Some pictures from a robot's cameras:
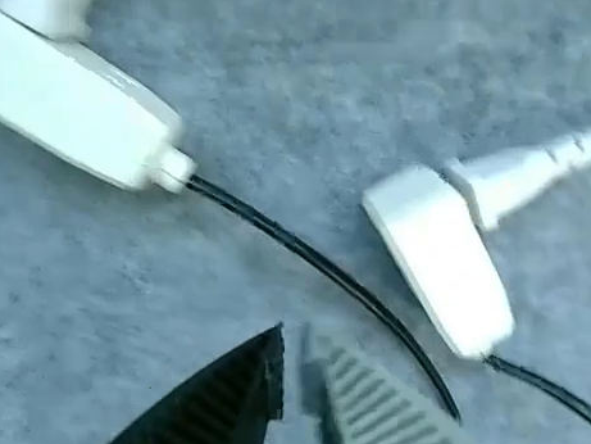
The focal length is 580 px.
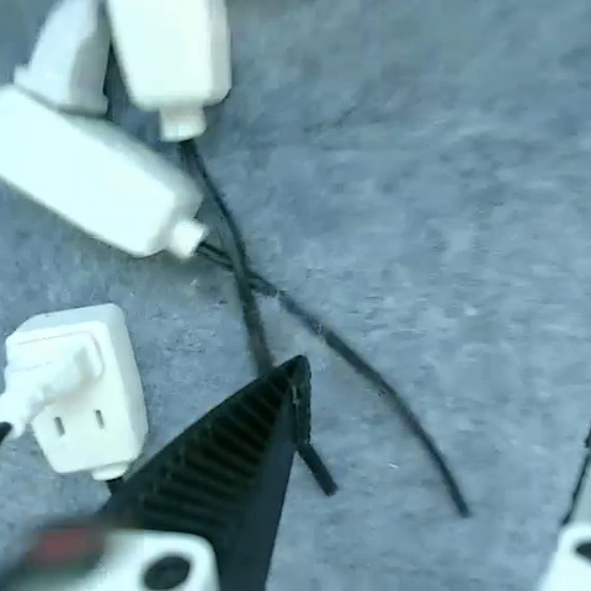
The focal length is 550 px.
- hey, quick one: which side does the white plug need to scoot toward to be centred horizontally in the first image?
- Left
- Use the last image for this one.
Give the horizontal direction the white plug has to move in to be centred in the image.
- Right
